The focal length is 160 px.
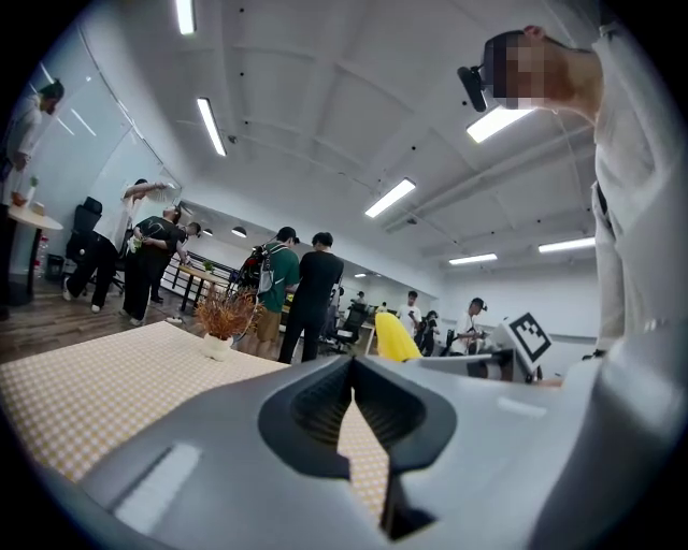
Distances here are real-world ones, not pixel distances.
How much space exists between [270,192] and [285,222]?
2.622 feet

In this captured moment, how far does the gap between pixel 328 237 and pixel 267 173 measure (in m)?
2.906

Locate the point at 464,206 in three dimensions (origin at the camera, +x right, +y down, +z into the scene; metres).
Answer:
(2.200, -1.250, 2.495)

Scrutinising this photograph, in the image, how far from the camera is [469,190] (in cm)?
209.0

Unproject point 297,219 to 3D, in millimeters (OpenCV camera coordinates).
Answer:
(-1082, -1203, 3404)

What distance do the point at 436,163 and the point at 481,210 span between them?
1.226 meters

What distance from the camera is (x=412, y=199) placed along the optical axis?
2.967 metres

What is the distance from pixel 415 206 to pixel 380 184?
0.892 m

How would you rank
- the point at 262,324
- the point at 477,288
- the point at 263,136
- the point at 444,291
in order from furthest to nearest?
the point at 444,291
the point at 477,288
the point at 263,136
the point at 262,324

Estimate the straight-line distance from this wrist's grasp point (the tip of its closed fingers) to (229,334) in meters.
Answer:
0.541

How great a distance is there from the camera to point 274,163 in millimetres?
2974

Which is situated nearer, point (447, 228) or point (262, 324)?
point (262, 324)

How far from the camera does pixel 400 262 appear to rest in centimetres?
429.2

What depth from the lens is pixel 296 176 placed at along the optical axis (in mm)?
3310

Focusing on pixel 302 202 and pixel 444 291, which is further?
pixel 444 291

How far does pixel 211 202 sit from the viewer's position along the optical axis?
274.2cm

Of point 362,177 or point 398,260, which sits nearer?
point 362,177

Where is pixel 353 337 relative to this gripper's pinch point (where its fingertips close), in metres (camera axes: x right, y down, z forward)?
(0.110, 1.044, 2.559)

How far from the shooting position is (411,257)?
4.442 metres

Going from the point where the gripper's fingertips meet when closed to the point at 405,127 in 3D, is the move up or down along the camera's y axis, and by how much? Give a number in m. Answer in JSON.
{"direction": "up", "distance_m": 2.091}

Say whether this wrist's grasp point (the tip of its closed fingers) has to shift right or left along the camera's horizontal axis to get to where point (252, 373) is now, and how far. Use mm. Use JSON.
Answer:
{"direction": "left", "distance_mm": 311}

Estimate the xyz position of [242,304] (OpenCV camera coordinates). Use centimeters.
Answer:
(-35.7, 10.6, 49.9)

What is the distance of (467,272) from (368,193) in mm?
3727

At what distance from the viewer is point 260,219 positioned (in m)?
3.129

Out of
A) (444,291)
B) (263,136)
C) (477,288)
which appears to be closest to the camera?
(263,136)

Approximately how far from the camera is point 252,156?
9.167 ft

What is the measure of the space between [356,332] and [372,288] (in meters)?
2.601
